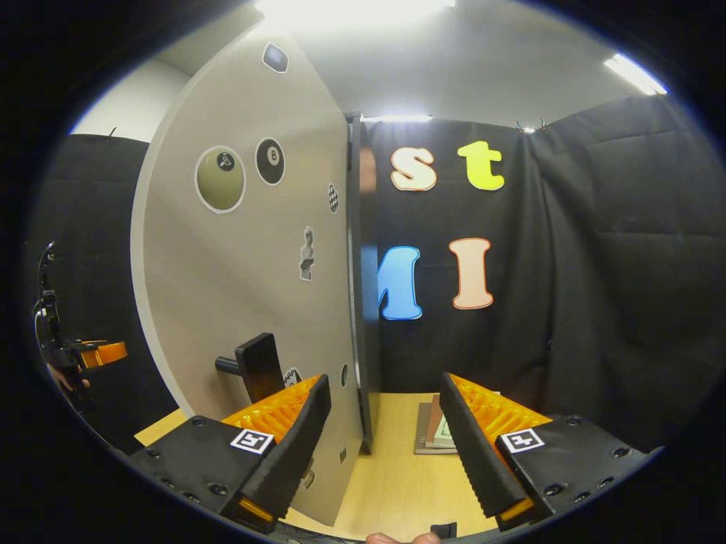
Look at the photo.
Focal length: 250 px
How much farther from the viewer is the point at (445,136) than the point at (556,291)?
Answer: 0.227 m
How much farther from the viewer is the point at (422,220) than the point at (500,403)?
Answer: 0.787 m
Report the depth value at the point at (463,181).
Answer: 0.864 m
In this picture, how far from the camera is the point at (426,282)?
Answer: 0.869 m
How much distance separates the camera from the point at (535,160)?
Answer: 0.757 m
Give me the direct distance from the point at (445,136) to the point at (556,291).
Answer: 0.863 m
